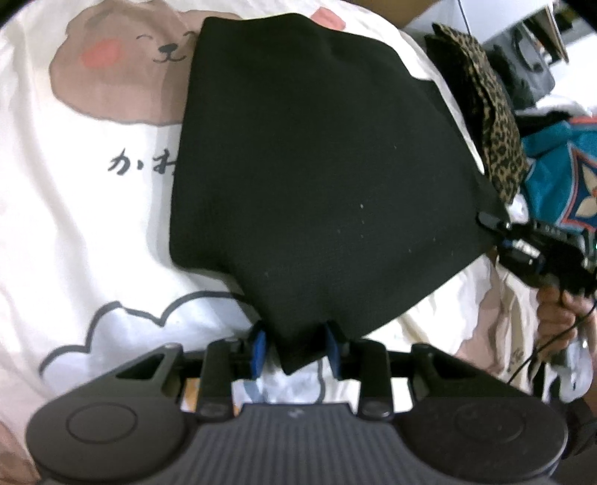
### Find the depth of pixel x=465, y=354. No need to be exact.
~25 cm

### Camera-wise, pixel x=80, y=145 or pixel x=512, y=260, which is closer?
pixel x=80, y=145

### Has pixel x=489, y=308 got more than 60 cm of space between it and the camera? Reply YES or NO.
NO

